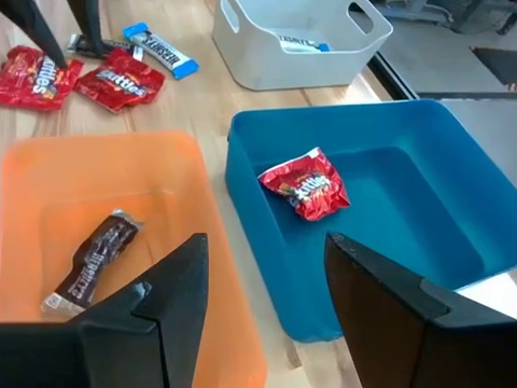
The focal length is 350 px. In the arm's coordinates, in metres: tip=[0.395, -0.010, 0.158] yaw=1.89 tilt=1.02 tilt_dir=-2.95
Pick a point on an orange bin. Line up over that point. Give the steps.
Orange bin: at (70, 177)
Spot straight below the gripper: (211, 360)
Offset right in the picture ≈ -0.117 m
Offset up in the picture ≈ 0.117 m
Picture right, in the arm's axes = (cos(yaw), sin(yaw)) = (cos(1.89), sin(1.89)) = (-0.314, 0.949)
Picture up, in the arm's axes = (-sin(yaw), cos(yaw)) = (-0.949, -0.314)
Move = offset right * picture right + offset up * picture up = -0.117 * (-0.314, 0.949) + 0.117 * (-0.949, -0.314) = (-0.074, -0.148) m
Target = tip + move = (0.395, -0.010) + (-0.074, -0.148) = (0.321, -0.158) m
Distance to move = sqrt((-0.074)^2 + (-0.148)^2) = 0.165 m
Lined up to begin with (within 0.02 m)? 0.165 >= 0.02, so no
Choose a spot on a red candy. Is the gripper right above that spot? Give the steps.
Red candy: at (305, 179)
Spot straight below the gripper: (211, 360)
Offset right in the picture ≈ 0.079 m
Offset up in the picture ≈ 0.160 m
Picture right, in the arm's axes = (cos(yaw), sin(yaw)) = (cos(1.89), sin(1.89)) = (-0.314, 0.949)
Picture up, in the arm's axes = (-sin(yaw), cos(yaw)) = (-0.949, -0.314)
Move = offset right * picture right + offset up * picture up = 0.079 * (-0.314, 0.949) + 0.160 * (-0.949, -0.314) = (-0.177, 0.025) m
Target = tip + move = (0.395, -0.010) + (-0.177, 0.025) = (0.218, 0.015) m
Distance to move = sqrt((-0.177)^2 + 0.025^2) = 0.179 m
Lined up (within 0.02 m)? 0.179 >= 0.02, so no
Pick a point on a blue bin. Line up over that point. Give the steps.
Blue bin: at (439, 213)
Spot straight below the gripper: (211, 360)
Offset right in the picture ≈ 0.238 m
Offset up in the picture ≈ 0.157 m
Picture right, in the arm's axes = (cos(yaw), sin(yaw)) = (cos(1.89), sin(1.89)) = (-0.314, 0.949)
Picture up, in the arm's axes = (-sin(yaw), cos(yaw)) = (-0.949, -0.314)
Move = offset right * picture right + offset up * picture up = 0.238 * (-0.314, 0.949) + 0.157 * (-0.949, -0.314) = (-0.224, 0.177) m
Target = tip + move = (0.395, -0.010) + (-0.224, 0.177) = (0.171, 0.167) m
Distance to move = sqrt((-0.224)^2 + 0.177^2) = 0.285 m
Lined up to begin with (within 0.02 m)? 0.285 >= 0.02, so no
